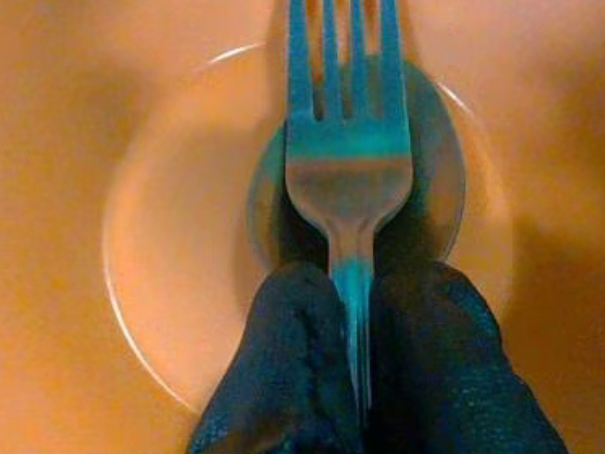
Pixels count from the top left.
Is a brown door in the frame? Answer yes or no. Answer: no
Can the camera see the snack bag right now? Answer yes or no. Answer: no
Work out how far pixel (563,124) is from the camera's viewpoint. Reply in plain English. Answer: 4.9 in from the camera.
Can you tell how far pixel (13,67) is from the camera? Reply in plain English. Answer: Around 5.0 in.
